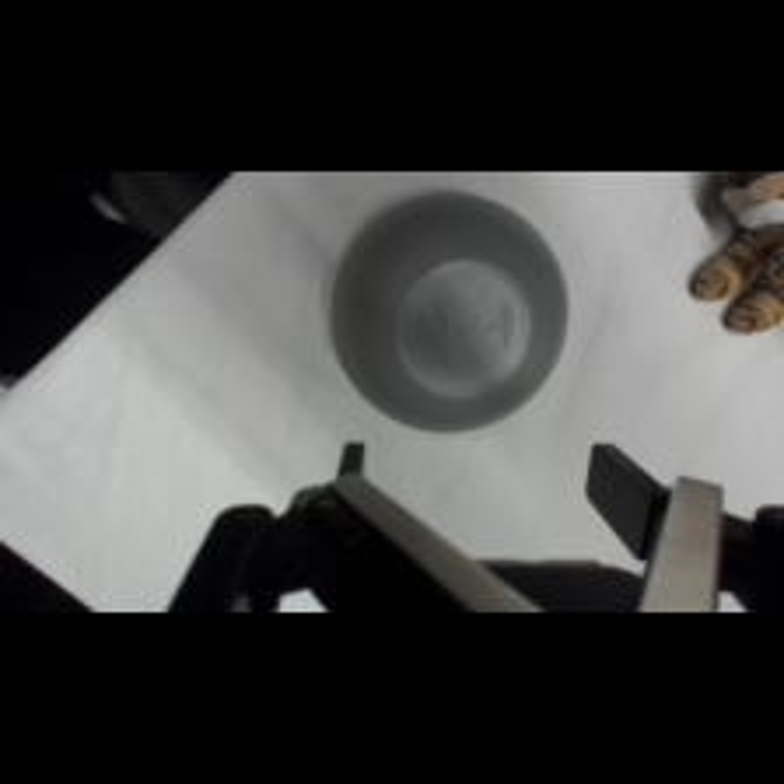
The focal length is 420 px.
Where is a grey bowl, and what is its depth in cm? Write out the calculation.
Pixel: (449, 313)
Edge pixels: (334, 313), (565, 313)
Size in the image = 565 - 334 = 231 px
True size: about 15.4 cm
Depth = focal length * true size / size in the image = 420 * 15.4 / 231 = 28.0 cm
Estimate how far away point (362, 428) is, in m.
0.342
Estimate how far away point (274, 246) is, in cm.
30.1
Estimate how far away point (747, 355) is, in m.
0.337
